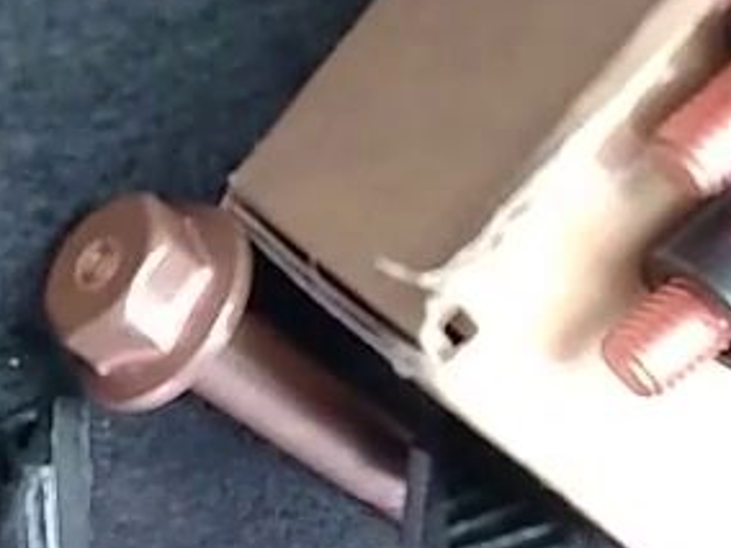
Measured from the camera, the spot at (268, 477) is 14.2 centimetres away.
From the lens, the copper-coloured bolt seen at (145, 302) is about 10.7 centimetres away.
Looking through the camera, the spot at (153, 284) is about 10.8 centimetres away.
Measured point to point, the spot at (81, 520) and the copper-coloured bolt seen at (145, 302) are 3.1 centimetres apart.
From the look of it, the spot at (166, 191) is 11.9 centimetres from the camera.
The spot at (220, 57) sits 11.6 centimetres from the camera.
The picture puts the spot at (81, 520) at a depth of 12.4 centimetres.
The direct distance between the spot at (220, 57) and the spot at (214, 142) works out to 0.9 centimetres.
